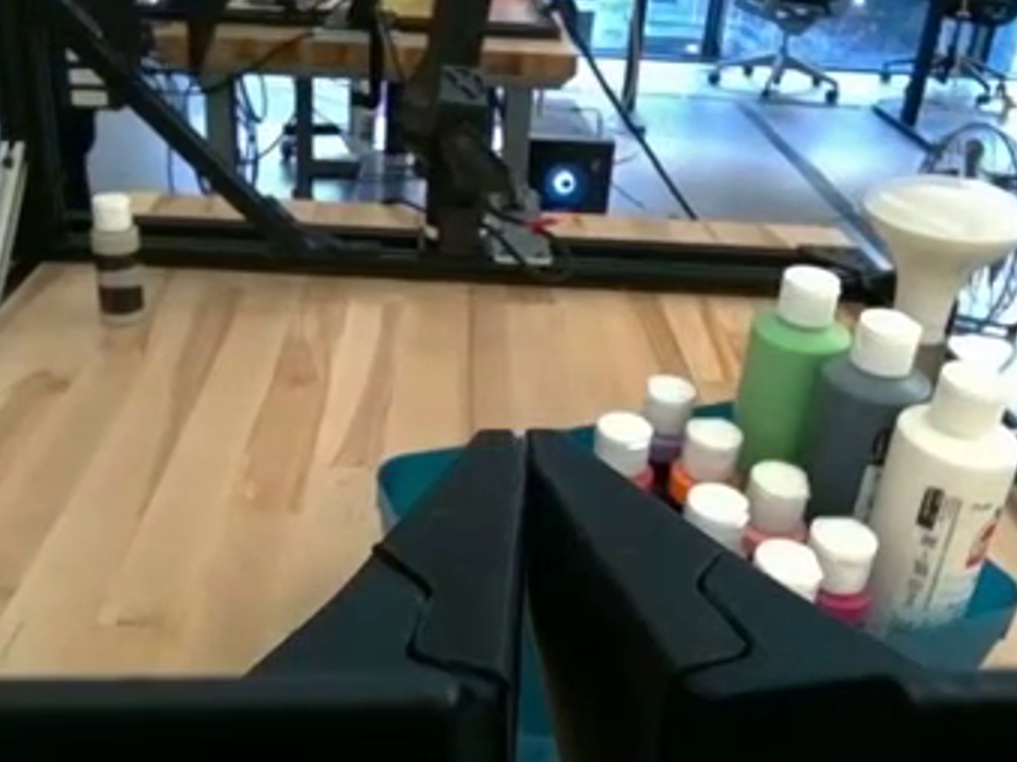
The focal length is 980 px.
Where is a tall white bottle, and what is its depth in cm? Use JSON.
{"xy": [955, 454], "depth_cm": 39.3}
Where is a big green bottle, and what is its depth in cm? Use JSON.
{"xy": [796, 337], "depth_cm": 47.9}
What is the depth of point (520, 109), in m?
1.833
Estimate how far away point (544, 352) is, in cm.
74.8
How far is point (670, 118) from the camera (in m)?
4.169
